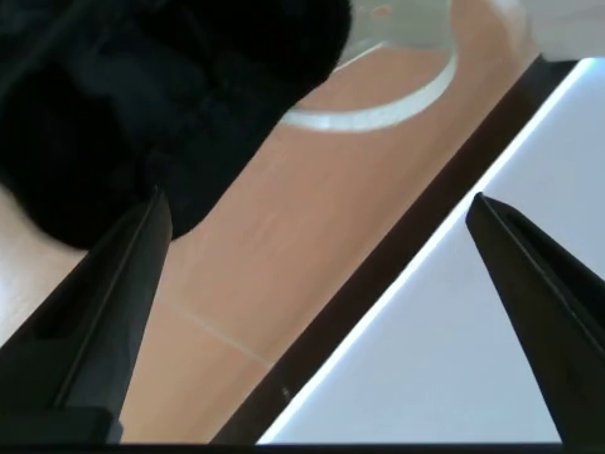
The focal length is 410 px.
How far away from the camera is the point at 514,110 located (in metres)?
0.808

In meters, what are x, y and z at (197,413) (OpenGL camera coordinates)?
(-0.194, -0.344, -0.745)

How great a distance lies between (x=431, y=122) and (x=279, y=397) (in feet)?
1.894

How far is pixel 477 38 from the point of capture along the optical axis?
73.9cm

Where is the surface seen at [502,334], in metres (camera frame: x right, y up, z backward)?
(0.276, -0.149, -0.566)

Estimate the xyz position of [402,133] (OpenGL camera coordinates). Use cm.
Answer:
(17.9, 16.7, -73.3)

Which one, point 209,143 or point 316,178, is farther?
point 316,178

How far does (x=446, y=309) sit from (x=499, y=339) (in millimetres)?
97

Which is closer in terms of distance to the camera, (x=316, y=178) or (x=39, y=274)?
(x=39, y=274)

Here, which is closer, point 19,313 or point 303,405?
point 19,313

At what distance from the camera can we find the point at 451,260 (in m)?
0.700

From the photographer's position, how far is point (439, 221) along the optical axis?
2.510 ft

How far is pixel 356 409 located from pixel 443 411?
143 mm

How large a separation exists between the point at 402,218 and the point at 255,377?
1.358 feet

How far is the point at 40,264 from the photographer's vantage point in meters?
0.562

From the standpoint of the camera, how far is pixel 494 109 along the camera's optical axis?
79.9 centimetres

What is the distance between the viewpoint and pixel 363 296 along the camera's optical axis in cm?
76.5

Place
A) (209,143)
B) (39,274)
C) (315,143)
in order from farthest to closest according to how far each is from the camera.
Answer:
(315,143)
(39,274)
(209,143)

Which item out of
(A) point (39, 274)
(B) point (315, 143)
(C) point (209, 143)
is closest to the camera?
(C) point (209, 143)

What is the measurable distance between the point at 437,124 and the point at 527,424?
50.5cm

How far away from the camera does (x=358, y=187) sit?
0.729m

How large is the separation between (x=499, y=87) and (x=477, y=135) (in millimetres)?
100

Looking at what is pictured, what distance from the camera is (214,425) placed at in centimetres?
77.0
